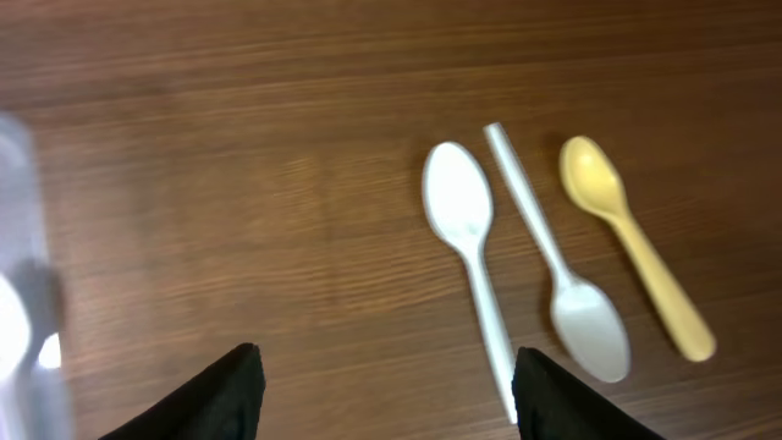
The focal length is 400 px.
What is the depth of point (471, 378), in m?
0.230
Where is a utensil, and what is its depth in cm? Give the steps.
Location: (590, 176)
Edge pixels: (565, 144), (712, 353)
Apparent size = √((712 - 565)² + (353 - 144)²) = 256 px
Physical size ≈ 15.6 cm
Distance from the camera = focal length × physical size / apparent size = 400 × 15.6 / 256 = 24.4 cm
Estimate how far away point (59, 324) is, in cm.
20.8
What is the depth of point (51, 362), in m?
0.205
